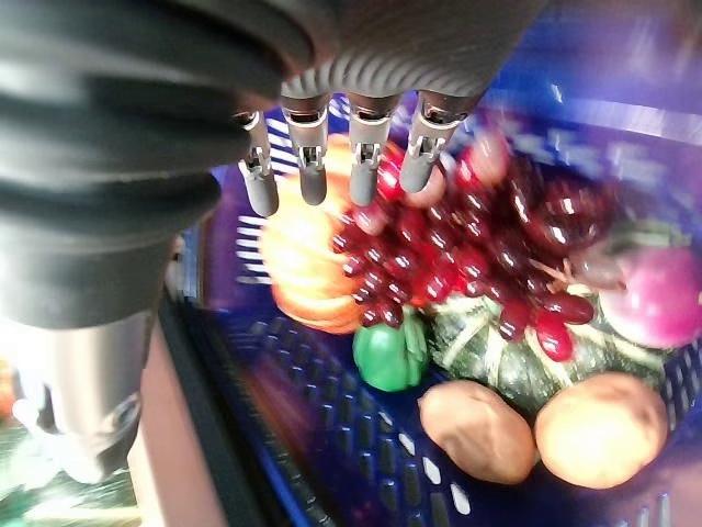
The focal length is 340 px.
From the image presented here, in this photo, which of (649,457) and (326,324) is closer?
(649,457)

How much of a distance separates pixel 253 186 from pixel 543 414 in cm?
28.9

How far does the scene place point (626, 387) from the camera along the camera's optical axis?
25.1cm

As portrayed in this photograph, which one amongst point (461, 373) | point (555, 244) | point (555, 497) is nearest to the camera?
point (555, 244)

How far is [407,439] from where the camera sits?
0.313 metres

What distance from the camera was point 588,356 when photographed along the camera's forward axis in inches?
11.21

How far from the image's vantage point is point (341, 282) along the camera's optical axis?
33.1 centimetres

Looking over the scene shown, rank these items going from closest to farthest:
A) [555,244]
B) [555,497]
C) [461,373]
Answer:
1. [555,244]
2. [555,497]
3. [461,373]

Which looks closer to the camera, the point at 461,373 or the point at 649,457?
the point at 649,457

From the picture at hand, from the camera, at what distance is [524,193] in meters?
0.208

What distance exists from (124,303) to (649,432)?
31.2 cm

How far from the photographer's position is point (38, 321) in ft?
0.166

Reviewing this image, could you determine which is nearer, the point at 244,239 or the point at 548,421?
the point at 548,421

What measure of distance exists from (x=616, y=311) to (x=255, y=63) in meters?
0.302

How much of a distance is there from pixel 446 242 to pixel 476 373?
0.159m

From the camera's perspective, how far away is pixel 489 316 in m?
0.332

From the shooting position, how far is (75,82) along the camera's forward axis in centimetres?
3.9

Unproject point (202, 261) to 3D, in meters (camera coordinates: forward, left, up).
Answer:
(0.401, 0.147, 0.022)

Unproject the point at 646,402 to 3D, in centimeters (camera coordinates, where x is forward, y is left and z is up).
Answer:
(23.9, -21.5, -8.3)

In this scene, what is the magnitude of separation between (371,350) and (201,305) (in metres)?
0.203

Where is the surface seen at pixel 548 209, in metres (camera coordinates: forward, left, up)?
(0.207, -0.128, 0.042)

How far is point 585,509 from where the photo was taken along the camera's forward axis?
235 mm
